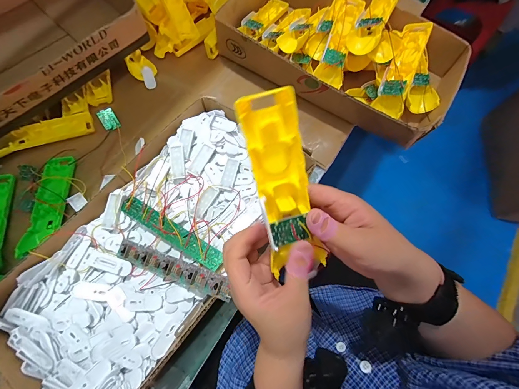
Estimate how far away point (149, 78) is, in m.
0.51
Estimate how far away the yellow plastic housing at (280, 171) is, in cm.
21.5
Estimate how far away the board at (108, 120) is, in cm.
46.5
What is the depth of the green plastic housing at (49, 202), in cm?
40.1
